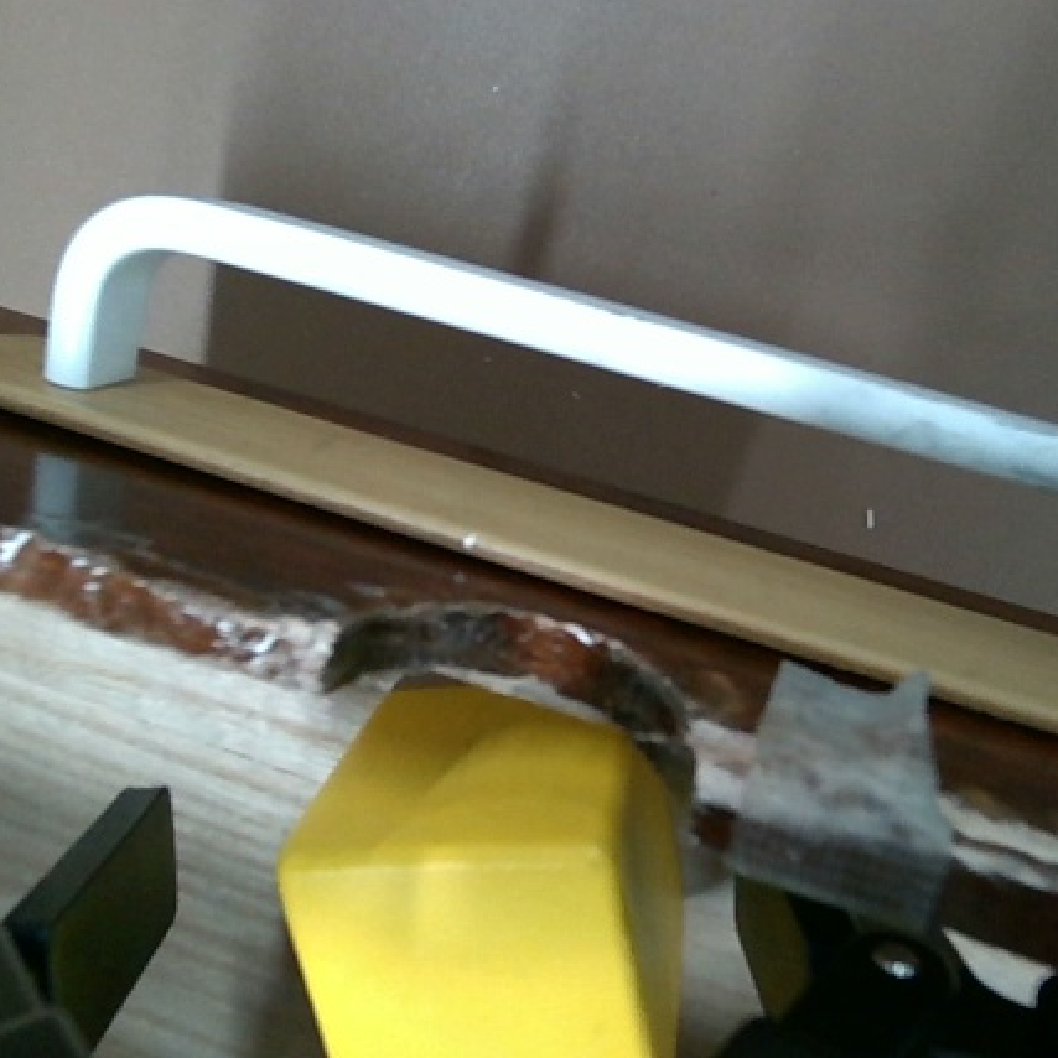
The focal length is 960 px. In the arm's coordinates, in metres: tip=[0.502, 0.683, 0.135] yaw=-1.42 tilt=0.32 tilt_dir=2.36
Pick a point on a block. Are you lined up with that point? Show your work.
Block: at (489, 885)
Going straight down, the gripper lands at: (465, 816)
Gap right in the image: about 0.013 m
Gap up in the image: about 0.014 m (measured in the arm's xy plane; from this camera angle, the point appears below the landing spot)
Image right, in the arm's axes = (cos(yaw), sin(yaw)) = (cos(-1.42), sin(-1.42)) = (0.150, -0.989)
Image up, in the arm's axes = (-sin(yaw), cos(yaw)) = (0.989, 0.150)
Move = gap right * image right + gap up * image up = 0.013 * (0.150, -0.989) + 0.014 * (0.989, 0.150) = (0.016, -0.011) m
Goal = tip + move = (0.502, 0.683) + (0.016, -0.011) = (0.518, 0.672) m
Length of the move = sqrt(0.016^2 + (-0.011)^2) = 0.019 m
Lined up (within 0.02 m)? 0.019 < 0.02, so yes
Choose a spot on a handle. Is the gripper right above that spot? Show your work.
Handle: at (672, 362)
Going straight down, the gripper lands at: (465, 816)
Gap right in the image: about 0.033 m
Gap up in the image: about 0.082 m
Image right, in the arm's axes = (cos(yaw), sin(yaw)) = (cos(-1.42), sin(-1.42)) = (0.150, -0.989)
Image up, in the arm's axes = (-sin(yaw), cos(yaw)) = (0.989, 0.150)
Move = gap right * image right + gap up * image up = 0.033 * (0.150, -0.989) + 0.082 * (0.989, 0.150) = (0.086, -0.020) m
Goal = tip + move = (0.502, 0.683) + (0.086, -0.020) = (0.588, 0.663) m
Length of the move = sqrt(0.086^2 + (-0.020)^2) = 0.088 m
Lined up (within 0.02 m)? 0.088 >= 0.02, so no
